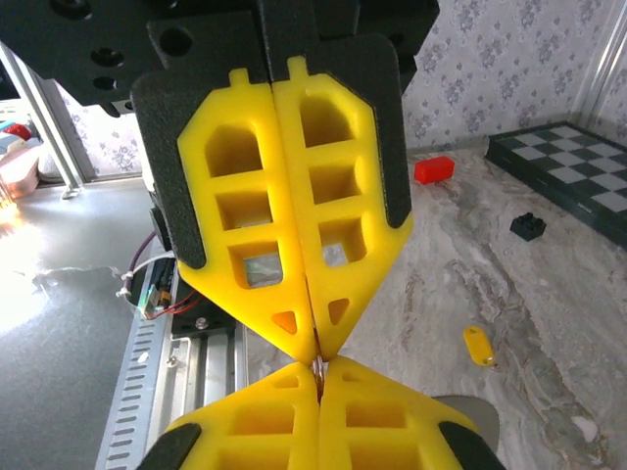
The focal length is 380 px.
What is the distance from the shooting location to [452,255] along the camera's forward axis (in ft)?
1.675

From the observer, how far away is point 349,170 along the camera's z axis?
82 millimetres

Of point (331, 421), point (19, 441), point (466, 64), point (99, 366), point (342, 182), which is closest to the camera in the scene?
point (331, 421)

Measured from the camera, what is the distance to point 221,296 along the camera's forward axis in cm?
7.9

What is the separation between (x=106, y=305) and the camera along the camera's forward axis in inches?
18.35

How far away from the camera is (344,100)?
7.6 centimetres

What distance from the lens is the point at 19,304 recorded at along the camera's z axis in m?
0.470

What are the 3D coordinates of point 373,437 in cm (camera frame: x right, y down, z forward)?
(0.9, 3.2, 6.0)

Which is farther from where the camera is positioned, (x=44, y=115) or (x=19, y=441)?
(x=44, y=115)

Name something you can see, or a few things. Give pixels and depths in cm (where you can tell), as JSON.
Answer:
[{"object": "yellow-headed key", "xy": [477, 345], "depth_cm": 39.4}, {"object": "keyring", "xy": [318, 367]}]

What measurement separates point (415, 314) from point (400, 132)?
385mm

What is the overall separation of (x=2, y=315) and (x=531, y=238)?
68.6 cm

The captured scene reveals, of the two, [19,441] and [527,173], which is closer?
[19,441]

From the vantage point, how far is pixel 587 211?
0.536 m

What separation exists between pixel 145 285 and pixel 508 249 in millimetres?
484

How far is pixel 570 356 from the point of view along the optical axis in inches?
15.10

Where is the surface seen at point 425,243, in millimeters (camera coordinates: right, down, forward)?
(154, 11, 533)

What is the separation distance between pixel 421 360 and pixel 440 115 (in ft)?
1.787
